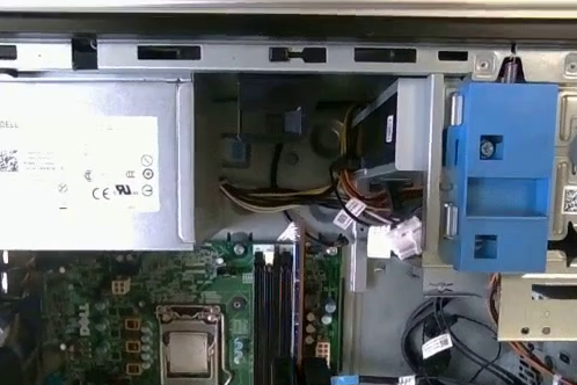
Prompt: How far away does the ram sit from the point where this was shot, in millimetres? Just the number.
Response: 343

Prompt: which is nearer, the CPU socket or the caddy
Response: caddy

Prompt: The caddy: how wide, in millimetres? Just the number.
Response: 45

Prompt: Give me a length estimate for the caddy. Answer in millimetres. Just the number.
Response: 81

